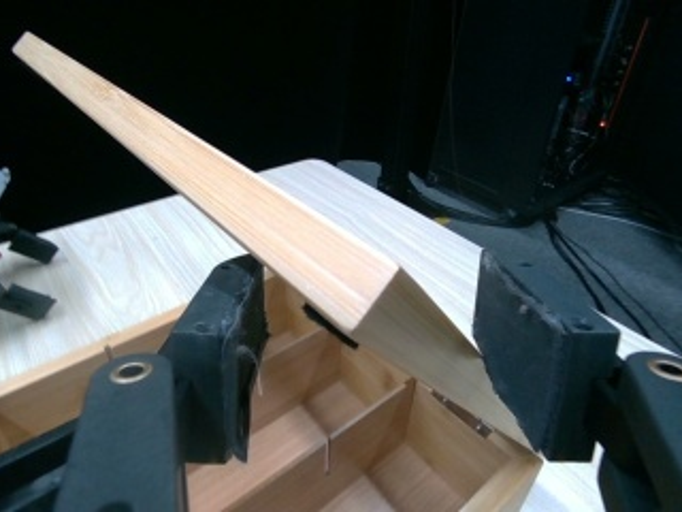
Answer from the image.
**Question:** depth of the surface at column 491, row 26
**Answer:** 5.0 ft

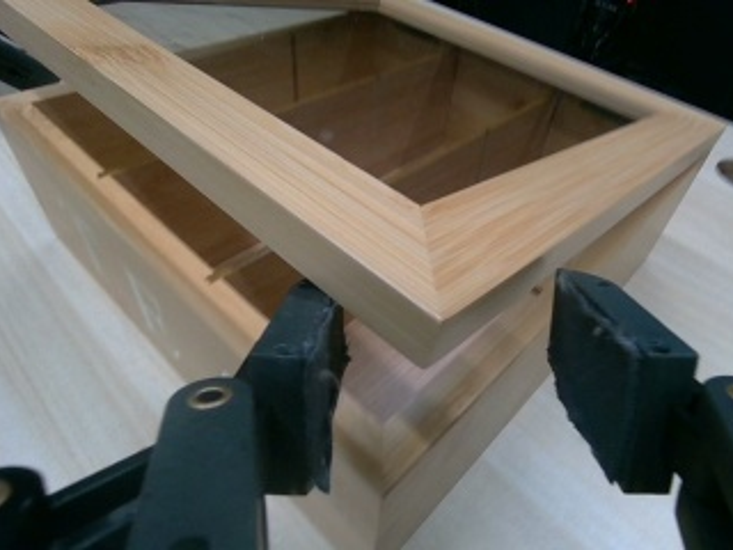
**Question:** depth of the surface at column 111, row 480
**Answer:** 0.2 ft

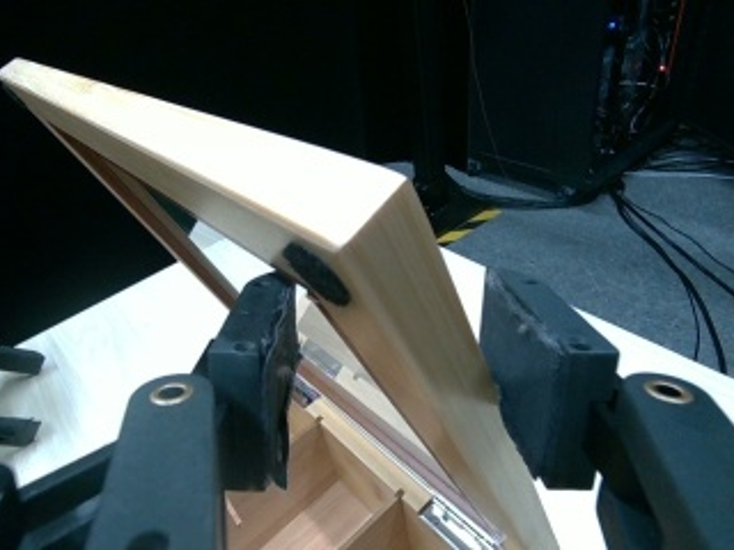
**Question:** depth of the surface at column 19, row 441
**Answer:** 1.3 ft

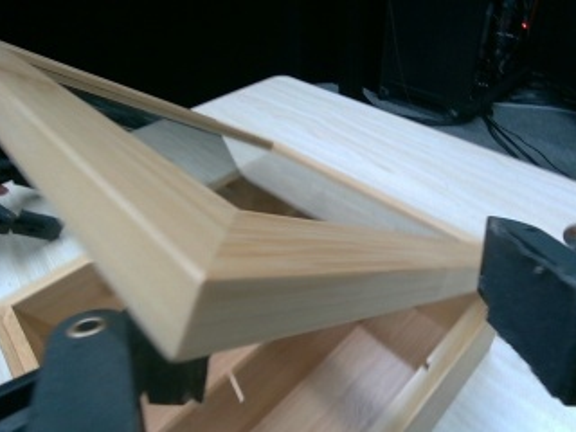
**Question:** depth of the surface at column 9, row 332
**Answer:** 0.8 ft

